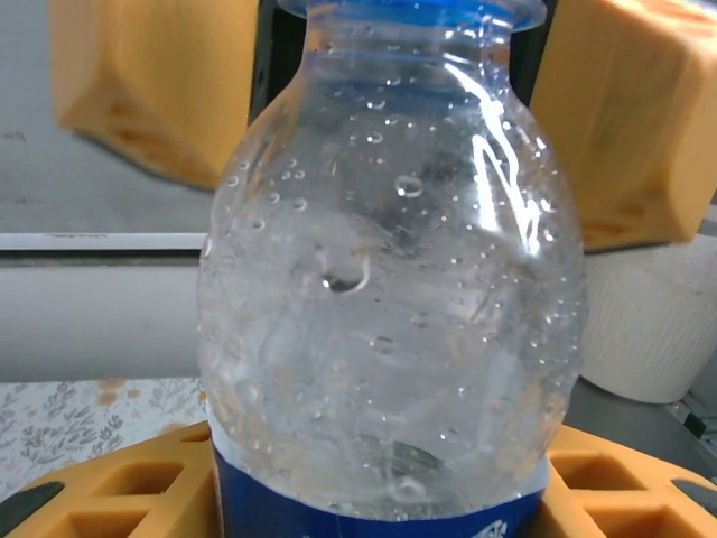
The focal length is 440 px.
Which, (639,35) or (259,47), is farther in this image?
(259,47)

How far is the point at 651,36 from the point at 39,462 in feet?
2.414

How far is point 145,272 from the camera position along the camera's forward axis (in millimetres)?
775

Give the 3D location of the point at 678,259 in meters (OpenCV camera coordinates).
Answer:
(0.458, -0.014, 0.616)

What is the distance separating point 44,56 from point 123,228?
0.853 ft

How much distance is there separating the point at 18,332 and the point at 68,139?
39.0 cm

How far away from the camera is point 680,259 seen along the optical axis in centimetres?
61.4

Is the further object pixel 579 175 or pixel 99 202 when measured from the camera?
pixel 99 202

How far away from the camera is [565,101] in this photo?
0.262 ft

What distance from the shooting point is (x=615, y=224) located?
0.214ft

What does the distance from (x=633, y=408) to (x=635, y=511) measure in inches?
32.27

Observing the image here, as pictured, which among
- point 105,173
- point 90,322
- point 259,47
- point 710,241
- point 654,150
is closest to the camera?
point 654,150

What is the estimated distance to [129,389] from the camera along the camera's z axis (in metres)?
0.695

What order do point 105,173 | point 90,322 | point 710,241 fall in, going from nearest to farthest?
1. point 710,241
2. point 105,173
3. point 90,322

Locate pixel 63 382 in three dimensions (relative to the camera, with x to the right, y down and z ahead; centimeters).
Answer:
(-46.5, 18.2, 70.0)

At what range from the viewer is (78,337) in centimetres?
81.7

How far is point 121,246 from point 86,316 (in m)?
0.175

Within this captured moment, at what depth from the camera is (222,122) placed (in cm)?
8.5

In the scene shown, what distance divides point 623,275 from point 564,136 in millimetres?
702

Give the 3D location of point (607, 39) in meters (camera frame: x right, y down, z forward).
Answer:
(0.039, -0.035, 0.067)

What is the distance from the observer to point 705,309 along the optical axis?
63.8cm

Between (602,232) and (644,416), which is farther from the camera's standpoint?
(644,416)

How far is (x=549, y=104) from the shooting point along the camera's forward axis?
0.086m
